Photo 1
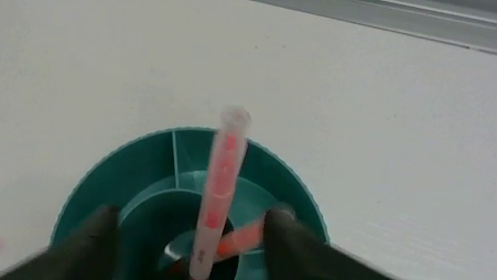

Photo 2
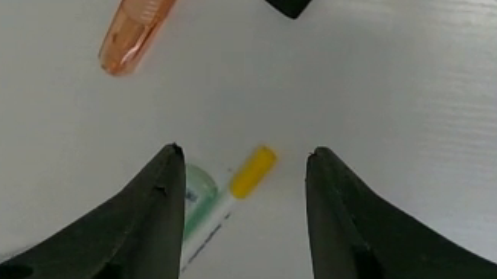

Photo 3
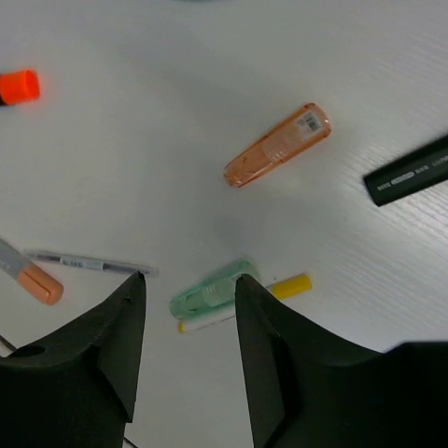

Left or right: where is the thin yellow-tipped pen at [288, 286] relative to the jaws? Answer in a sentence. To line up with the thin yellow-tipped pen at [288, 286], the gripper must shift right.
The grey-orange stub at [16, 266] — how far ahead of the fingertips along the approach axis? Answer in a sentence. Measured along the approach axis, the fingertips are short of the grey-orange stub at [16, 266] by 135 millimetres.
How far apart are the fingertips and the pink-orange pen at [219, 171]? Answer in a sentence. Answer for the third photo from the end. Distance from the claw tips to the pink-orange pen at [219, 171] is estimated at 25 millimetres.
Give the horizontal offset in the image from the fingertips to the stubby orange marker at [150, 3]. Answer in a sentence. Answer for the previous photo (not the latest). Taken left-right from the claw, the stubby orange marker at [150, 3] is located 53 millimetres to the left.
